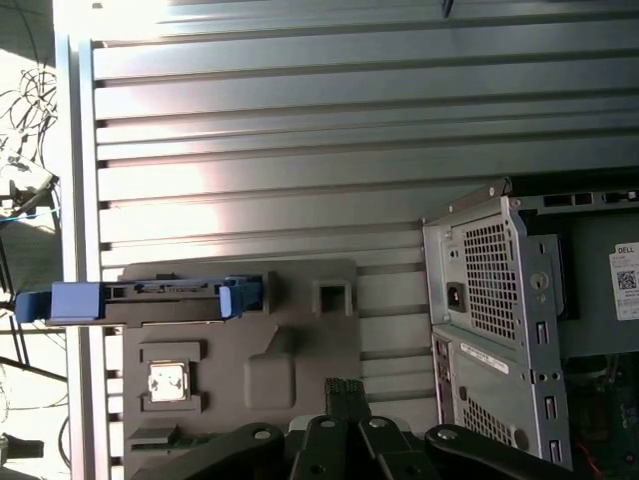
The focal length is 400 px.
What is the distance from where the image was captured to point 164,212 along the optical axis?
0.376 m

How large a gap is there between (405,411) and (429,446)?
28.8 centimetres

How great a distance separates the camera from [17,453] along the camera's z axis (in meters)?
1.168

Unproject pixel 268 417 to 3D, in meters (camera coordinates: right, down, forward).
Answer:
(-0.047, 0.157, 0.358)

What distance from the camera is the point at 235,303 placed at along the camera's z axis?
212mm

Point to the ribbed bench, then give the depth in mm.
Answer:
(301, 150), 381 mm

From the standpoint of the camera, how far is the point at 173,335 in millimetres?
360

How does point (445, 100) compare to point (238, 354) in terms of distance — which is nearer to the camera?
point (238, 354)

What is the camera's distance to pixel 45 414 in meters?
1.177

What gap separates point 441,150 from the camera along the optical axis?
384 mm

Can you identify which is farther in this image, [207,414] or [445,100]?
[445,100]

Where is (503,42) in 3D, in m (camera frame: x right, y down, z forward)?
(0.185, -0.203, 0.392)

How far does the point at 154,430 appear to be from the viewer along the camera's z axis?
0.350 metres

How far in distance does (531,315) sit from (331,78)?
0.945 ft

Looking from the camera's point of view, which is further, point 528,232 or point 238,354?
point 238,354

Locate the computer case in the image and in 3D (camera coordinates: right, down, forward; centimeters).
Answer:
(494,301), at (11.9, 3.8, 26.6)

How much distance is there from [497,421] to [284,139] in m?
0.291

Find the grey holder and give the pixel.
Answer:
(301, 341)

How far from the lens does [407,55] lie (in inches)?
15.31

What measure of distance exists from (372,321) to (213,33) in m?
0.321
